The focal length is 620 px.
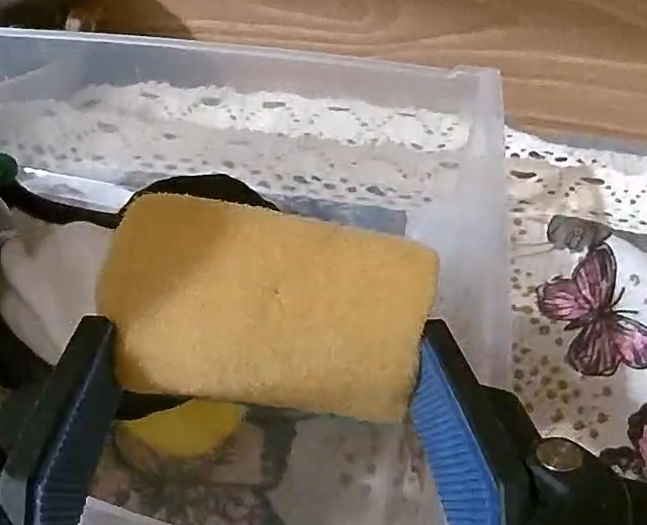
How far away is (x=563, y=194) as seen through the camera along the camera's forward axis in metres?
0.256

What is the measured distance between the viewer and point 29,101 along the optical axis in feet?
0.788

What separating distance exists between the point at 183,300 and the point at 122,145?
0.161m

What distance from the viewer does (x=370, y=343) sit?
113 millimetres

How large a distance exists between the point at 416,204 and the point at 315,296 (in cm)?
14.8

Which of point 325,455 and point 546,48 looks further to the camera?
point 546,48

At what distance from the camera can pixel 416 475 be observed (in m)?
0.180

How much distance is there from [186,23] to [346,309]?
0.895 feet

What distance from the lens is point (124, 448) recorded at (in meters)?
0.180

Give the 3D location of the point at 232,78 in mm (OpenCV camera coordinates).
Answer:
(-32, -64, 210)

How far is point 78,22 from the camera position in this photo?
281 millimetres

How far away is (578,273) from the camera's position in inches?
8.88

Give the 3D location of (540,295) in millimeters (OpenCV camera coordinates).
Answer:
(80, 13, 220)

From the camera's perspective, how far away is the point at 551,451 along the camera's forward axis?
0.262 ft

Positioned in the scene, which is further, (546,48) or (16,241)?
(546,48)

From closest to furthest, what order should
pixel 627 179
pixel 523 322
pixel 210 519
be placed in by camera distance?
pixel 210 519 < pixel 523 322 < pixel 627 179

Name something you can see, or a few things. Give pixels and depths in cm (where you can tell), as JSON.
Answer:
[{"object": "yellow sponge", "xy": [265, 307], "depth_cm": 11.4}, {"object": "clear plastic bin", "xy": [478, 160]}]
